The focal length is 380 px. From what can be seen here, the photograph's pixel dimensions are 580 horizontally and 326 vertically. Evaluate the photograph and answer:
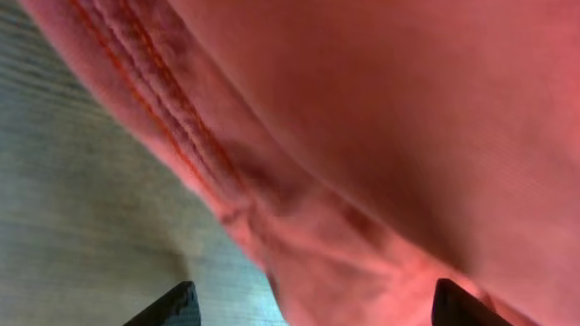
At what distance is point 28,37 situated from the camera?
0.072 meters

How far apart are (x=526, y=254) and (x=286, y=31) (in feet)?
0.360

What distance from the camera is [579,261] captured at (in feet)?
0.440

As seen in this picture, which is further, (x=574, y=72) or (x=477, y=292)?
(x=477, y=292)

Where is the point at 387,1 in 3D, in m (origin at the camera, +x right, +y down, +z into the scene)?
(0.021, -0.035, 0.081)

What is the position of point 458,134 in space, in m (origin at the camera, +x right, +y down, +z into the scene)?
(0.046, -0.008, 0.100)

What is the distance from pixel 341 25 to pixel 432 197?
55mm

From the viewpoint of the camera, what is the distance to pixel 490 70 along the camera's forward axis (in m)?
0.094

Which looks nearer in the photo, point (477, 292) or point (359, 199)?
point (359, 199)

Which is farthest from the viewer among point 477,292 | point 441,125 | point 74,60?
point 477,292

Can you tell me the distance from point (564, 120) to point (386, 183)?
0.058m

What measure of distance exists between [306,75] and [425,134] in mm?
36

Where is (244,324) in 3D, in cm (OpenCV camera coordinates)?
(-1.3, 4.7, 11.1)

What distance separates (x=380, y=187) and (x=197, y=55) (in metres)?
0.056

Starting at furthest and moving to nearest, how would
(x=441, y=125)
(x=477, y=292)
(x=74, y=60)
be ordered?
(x=477, y=292) → (x=441, y=125) → (x=74, y=60)

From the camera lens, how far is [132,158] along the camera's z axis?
85 mm

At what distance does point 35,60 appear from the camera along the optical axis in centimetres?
7.4

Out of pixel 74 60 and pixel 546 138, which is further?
pixel 546 138

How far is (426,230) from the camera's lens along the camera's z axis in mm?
110

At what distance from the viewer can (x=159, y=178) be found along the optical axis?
89 millimetres

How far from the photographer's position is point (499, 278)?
0.410 feet

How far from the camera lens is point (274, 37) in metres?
0.081

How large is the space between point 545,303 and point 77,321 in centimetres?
15.6
